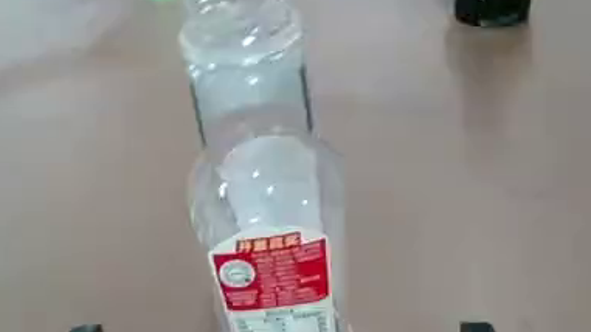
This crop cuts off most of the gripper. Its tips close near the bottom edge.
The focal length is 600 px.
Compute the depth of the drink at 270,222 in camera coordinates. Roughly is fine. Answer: Roughly 22 cm.
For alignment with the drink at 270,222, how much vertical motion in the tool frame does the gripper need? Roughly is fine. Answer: Up 1 cm.
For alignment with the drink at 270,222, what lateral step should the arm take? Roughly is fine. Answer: Left 1 cm.
